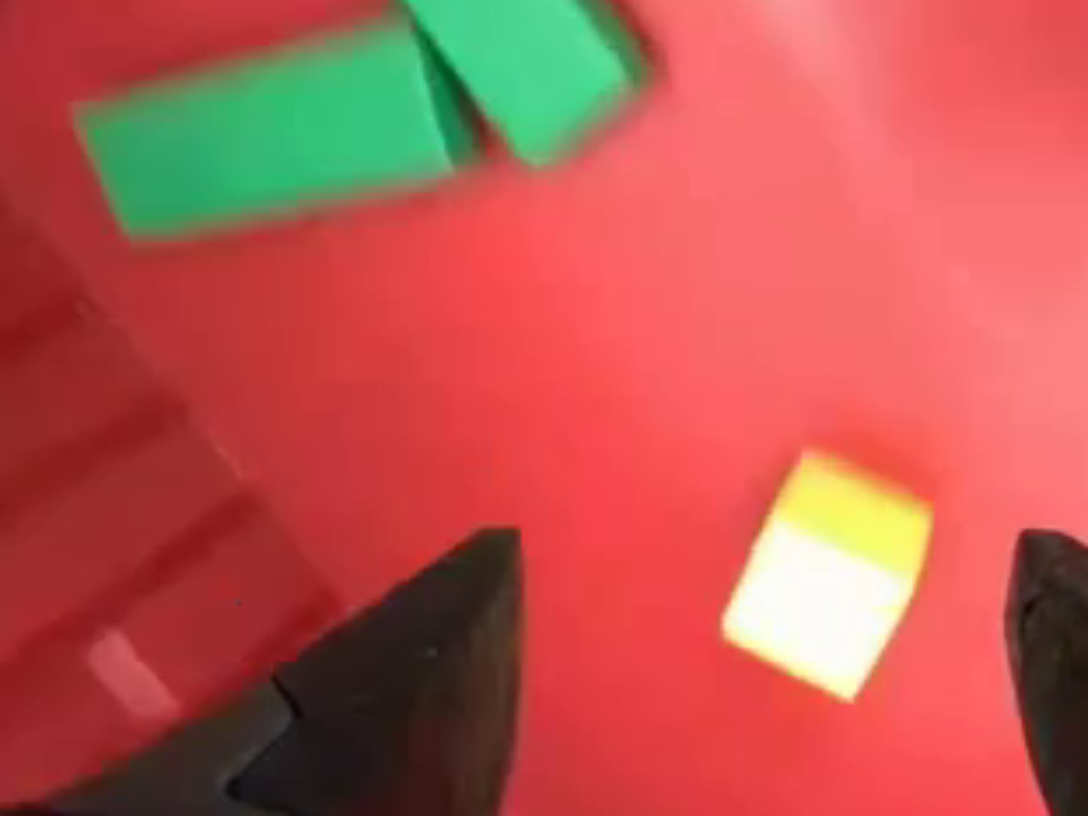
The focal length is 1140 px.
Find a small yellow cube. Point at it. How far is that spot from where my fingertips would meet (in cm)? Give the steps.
Where the fingertips would meet: at (790, 583), depth ≈ 10.9 cm
Small yellow cube: at (827, 572), depth ≈ 22.1 cm
Forward = object depth − fingertip depth = 22.1 − 10.9 = 11.2 cm
Right of the fingertips ≈ 1.8 cm
Down from the fingertips ≈ 1.7 cm
Distance = √(forward² + right² + down²) = √(11.2² + 1.8² + 1.7²) = 11.5 cm
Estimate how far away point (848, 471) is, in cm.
24.0
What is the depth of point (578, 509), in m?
0.273
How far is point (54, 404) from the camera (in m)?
0.272
